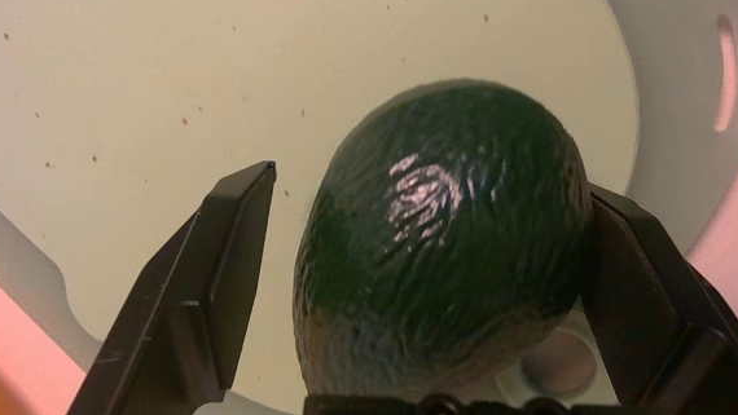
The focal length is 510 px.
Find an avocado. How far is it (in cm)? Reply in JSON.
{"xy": [444, 256], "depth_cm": 9.0}
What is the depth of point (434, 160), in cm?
9.2
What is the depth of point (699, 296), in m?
0.080
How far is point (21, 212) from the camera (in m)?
0.180
